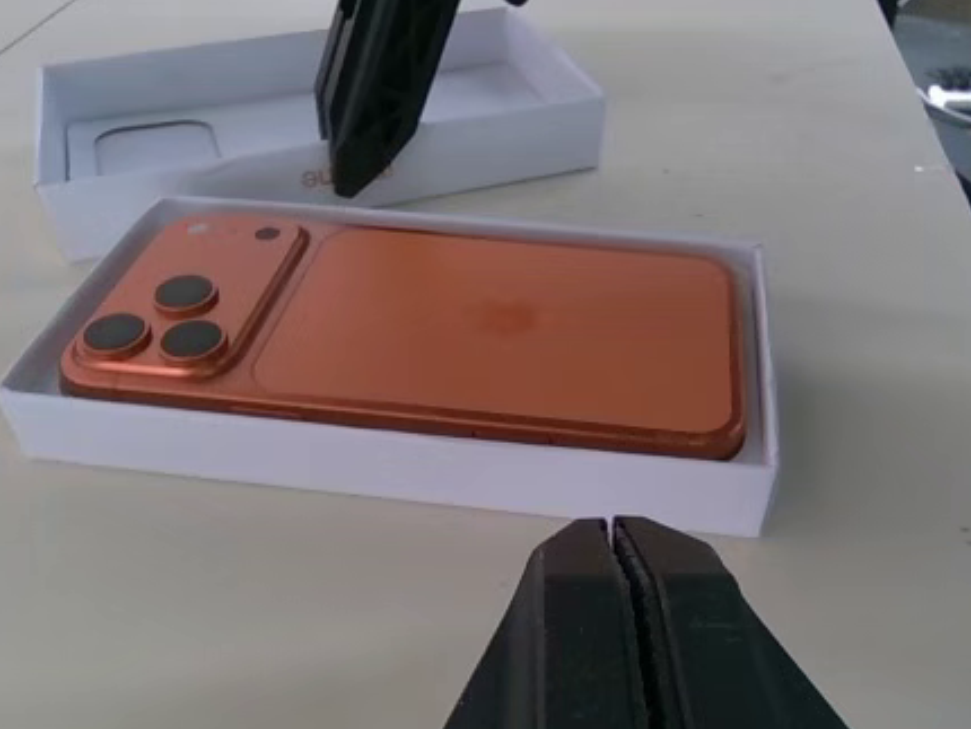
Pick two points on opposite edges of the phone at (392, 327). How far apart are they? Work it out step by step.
True span: about 15.3 cm
Endpoints: (103, 300), (742, 361)
Span in pixels = sqrt((742 - 103)^2 + (361 - 300)^2) = 642 px
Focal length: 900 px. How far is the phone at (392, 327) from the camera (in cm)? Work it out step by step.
Depth = focal length * true span / span in pixels = 900 * 15.3 / 642 = 21.4 cm
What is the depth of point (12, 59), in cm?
37.7
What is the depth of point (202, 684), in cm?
16.8
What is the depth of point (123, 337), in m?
0.200
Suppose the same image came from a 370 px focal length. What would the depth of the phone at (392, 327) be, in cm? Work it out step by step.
Depth = focal length * true span / span in pixels = 370 * 15.3 / 642 = 8.8 cm
